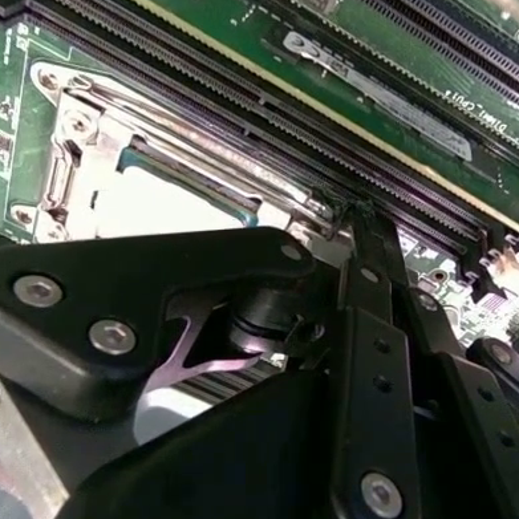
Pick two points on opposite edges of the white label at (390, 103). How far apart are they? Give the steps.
Actual size ≈ 4.8 cm
Endpoints: (285, 37), (472, 154)
Size in pixels = √((472 − 285)² + (154 − 37)²) = 221 px
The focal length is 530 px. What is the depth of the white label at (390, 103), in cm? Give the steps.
Distance from the camera = focal length × actual size / size in pixels = 530 × 4.8 / 221 = 11.5 cm
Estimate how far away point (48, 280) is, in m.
0.076
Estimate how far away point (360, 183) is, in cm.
14.8
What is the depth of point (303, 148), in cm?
14.2
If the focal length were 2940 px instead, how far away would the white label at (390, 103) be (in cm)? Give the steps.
Distance from the camera = focal length × actual size / size in pixels = 2940 × 4.8 / 221 = 63.9 cm
